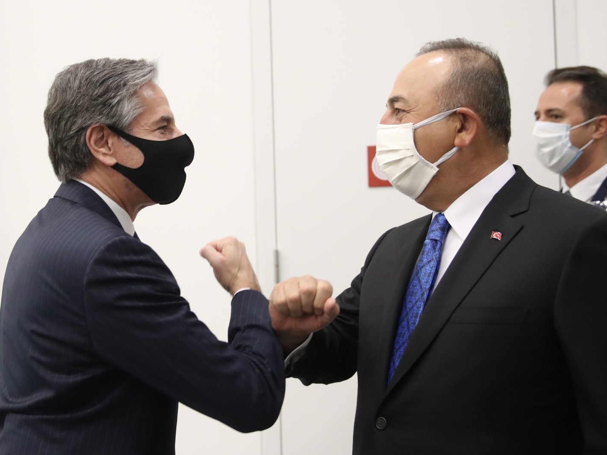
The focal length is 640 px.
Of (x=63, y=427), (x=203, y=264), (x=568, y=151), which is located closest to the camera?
(x=63, y=427)

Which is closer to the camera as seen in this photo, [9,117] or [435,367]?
[435,367]

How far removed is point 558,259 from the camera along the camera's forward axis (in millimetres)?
1263

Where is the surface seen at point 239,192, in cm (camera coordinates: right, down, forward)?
(-29, -16, 296)

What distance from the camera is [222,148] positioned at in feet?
9.73

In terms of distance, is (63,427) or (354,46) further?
(354,46)

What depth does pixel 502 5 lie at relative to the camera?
2694 mm

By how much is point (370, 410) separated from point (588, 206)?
66 cm

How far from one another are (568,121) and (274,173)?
127cm

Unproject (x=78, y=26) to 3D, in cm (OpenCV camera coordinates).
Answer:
(-109, -97, 312)

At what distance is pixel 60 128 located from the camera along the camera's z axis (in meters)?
1.45

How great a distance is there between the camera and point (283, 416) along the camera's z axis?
9.56ft

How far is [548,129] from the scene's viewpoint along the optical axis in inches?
101

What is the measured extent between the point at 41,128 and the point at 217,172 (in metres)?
0.94

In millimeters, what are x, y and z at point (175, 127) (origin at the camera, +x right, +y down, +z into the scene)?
(-313, -244, 1576)

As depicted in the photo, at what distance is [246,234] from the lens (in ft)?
9.67

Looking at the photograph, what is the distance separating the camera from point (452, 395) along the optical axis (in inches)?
51.1

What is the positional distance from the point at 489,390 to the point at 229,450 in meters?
1.97

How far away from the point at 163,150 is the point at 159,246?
1.58m

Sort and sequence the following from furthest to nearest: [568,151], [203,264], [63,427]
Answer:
1. [203,264]
2. [568,151]
3. [63,427]

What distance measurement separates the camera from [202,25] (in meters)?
2.99

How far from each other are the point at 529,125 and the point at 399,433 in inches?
68.5
